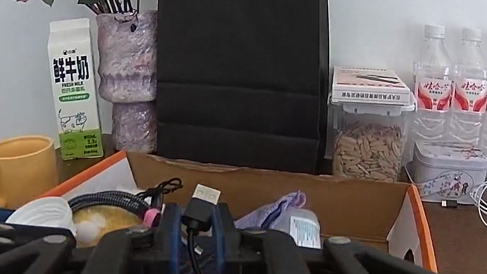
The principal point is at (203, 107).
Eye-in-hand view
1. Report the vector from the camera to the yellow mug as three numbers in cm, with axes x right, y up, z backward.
(-21.2, -5.8, -43.2)
